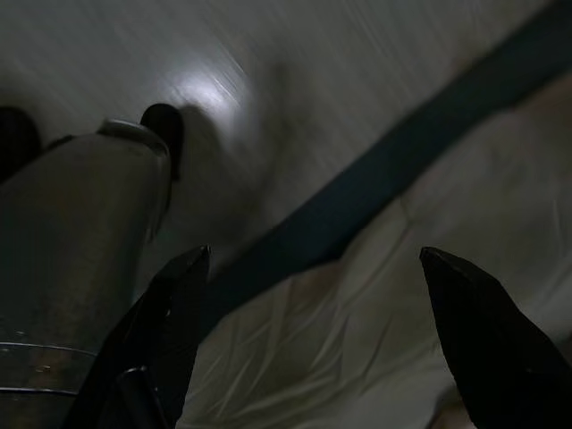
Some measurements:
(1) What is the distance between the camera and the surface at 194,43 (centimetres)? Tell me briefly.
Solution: Close to 56.3 centimeters.
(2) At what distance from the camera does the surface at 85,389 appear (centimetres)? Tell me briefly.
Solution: Around 6.4 centimeters.
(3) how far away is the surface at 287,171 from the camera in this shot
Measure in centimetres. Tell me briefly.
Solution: 66.6 centimeters from the camera.
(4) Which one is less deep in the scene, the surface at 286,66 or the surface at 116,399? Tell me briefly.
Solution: The surface at 116,399, it seems.
